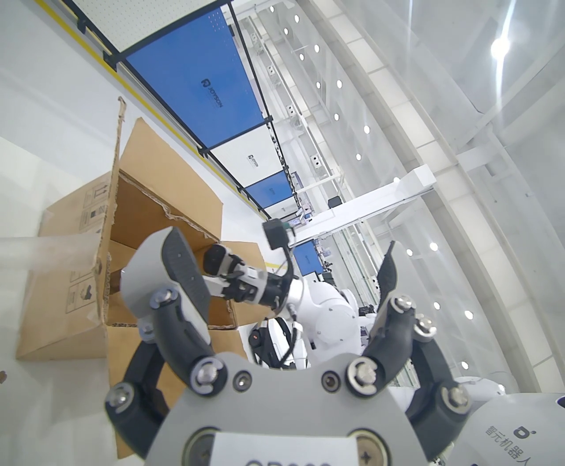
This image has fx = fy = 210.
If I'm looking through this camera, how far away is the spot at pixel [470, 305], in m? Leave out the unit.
7.87

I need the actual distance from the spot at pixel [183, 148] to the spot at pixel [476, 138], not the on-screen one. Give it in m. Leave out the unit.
9.47

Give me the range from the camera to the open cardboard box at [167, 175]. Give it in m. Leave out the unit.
0.41

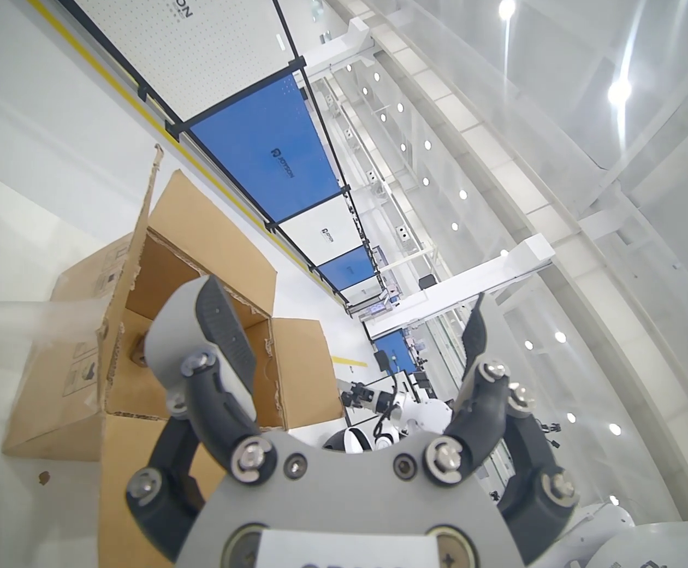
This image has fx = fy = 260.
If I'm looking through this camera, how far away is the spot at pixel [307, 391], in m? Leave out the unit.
0.52

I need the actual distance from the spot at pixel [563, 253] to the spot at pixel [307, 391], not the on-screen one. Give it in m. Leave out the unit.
8.89

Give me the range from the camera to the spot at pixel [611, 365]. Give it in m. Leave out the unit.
6.42

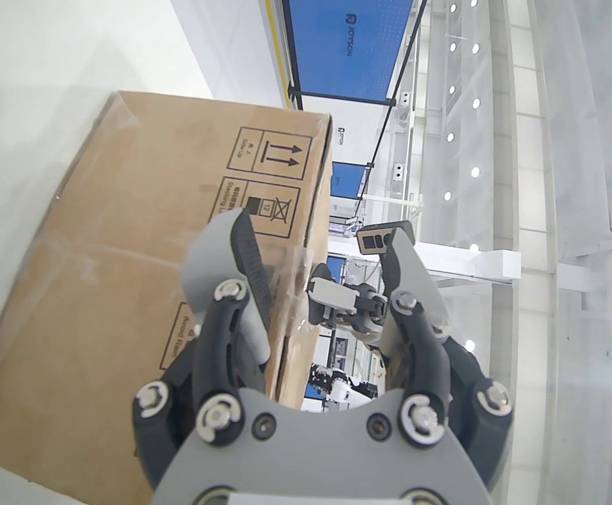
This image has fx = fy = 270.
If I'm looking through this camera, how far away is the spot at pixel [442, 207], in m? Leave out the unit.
8.51

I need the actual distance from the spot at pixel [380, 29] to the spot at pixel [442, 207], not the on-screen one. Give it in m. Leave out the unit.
7.58

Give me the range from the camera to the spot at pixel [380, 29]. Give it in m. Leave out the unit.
1.98

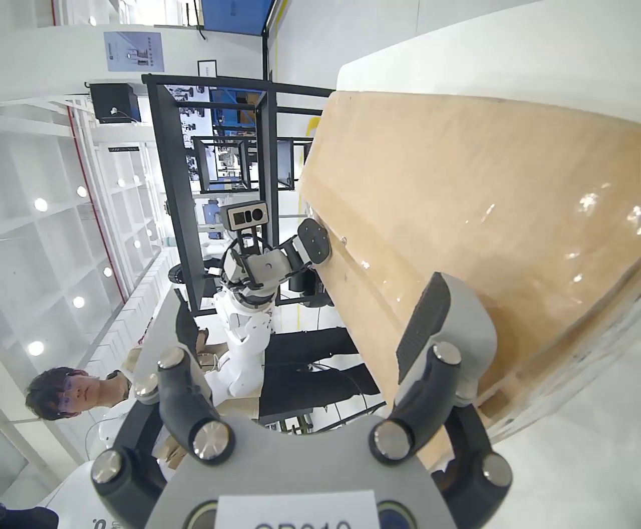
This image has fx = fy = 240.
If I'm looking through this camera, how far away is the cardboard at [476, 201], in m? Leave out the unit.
0.12

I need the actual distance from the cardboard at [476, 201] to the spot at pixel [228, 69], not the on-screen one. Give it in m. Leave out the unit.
3.67

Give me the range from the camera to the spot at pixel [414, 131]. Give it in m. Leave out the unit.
0.16

